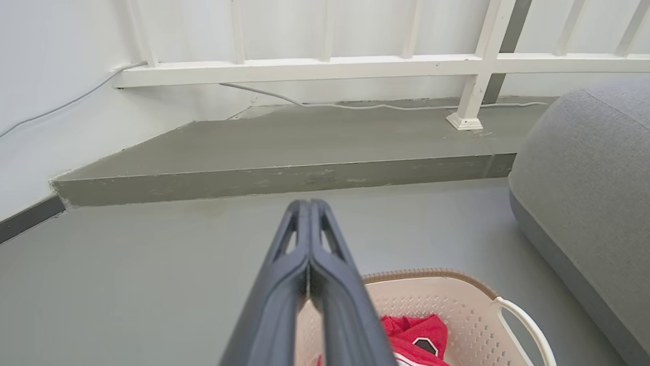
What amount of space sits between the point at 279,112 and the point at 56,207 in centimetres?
59.7

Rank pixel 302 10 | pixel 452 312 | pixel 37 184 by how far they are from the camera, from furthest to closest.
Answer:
pixel 302 10 → pixel 37 184 → pixel 452 312

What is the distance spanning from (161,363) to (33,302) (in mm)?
273

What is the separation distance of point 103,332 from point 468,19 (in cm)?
115.8

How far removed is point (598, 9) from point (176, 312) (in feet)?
3.906

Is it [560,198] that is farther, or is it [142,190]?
[142,190]

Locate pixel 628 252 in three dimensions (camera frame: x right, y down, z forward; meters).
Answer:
(0.391, 0.090, 0.453)

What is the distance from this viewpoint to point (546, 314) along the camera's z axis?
582 mm

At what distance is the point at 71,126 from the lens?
2.141ft

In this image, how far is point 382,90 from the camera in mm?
1065

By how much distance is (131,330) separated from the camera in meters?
0.506

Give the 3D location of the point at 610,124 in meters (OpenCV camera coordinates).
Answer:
(0.399, -0.082, 0.496)

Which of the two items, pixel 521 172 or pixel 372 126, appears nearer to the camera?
pixel 521 172

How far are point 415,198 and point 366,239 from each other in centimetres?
18.3

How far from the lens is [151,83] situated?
71.3cm

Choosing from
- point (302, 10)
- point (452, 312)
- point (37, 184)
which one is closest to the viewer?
point (452, 312)

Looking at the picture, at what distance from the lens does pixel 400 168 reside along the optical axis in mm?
813

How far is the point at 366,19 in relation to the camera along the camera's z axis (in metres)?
0.950

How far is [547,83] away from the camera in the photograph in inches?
44.49

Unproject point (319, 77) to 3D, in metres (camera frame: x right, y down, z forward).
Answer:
(-0.013, -0.240, 0.777)

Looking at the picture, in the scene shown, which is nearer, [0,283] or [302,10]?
[0,283]

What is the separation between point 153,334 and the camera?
0.504 meters

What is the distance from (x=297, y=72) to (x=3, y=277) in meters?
0.709
